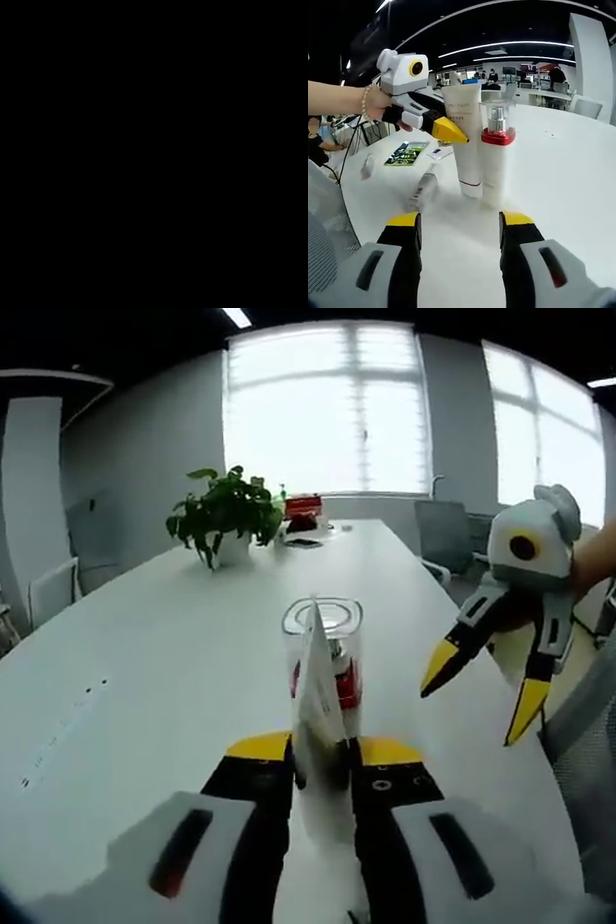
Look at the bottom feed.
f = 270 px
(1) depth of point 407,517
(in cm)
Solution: Around 209.3 centimeters.
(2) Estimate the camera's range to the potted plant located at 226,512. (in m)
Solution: Around 0.729 meters.
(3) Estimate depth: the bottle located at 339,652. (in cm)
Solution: Around 13.9 centimeters.
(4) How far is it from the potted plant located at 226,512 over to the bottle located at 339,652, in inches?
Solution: Around 28.3 inches.
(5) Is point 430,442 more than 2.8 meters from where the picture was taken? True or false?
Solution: False.
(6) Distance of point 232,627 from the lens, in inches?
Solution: Around 19.1 inches.
